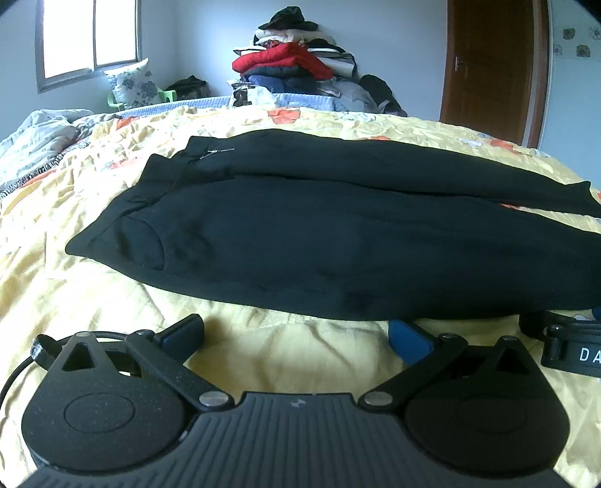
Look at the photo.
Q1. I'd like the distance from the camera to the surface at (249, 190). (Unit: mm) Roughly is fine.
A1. 269

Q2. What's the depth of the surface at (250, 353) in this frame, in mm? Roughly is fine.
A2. 133

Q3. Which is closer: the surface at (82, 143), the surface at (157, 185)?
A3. surface at (157, 185)

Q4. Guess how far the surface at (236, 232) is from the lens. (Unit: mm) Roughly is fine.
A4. 216

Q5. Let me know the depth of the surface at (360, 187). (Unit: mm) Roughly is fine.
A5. 282

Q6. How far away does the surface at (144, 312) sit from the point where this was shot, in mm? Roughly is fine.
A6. 150

